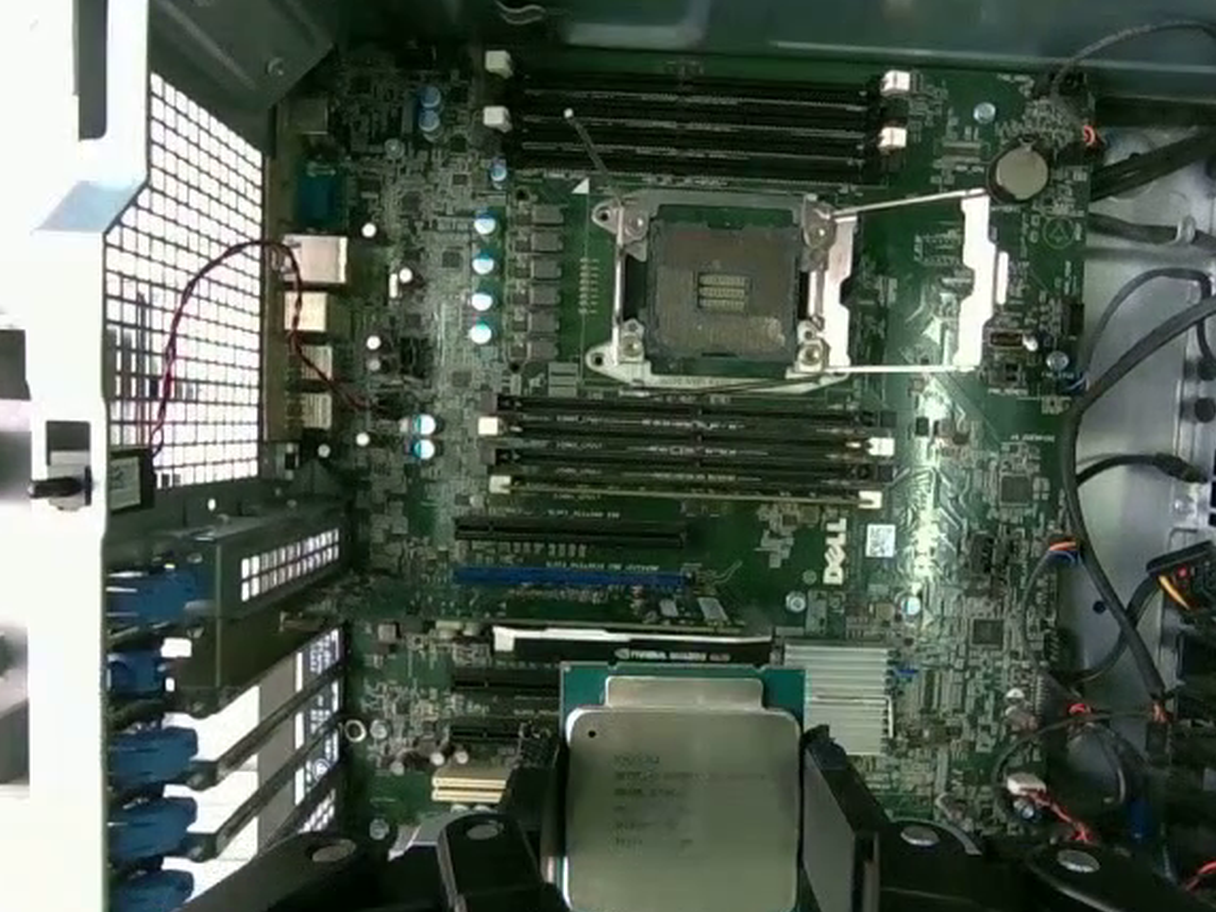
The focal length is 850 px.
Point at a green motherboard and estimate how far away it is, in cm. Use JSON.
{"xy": [606, 445], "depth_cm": 33.3}
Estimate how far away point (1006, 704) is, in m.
0.343
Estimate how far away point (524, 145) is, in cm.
32.4
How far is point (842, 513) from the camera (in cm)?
33.8
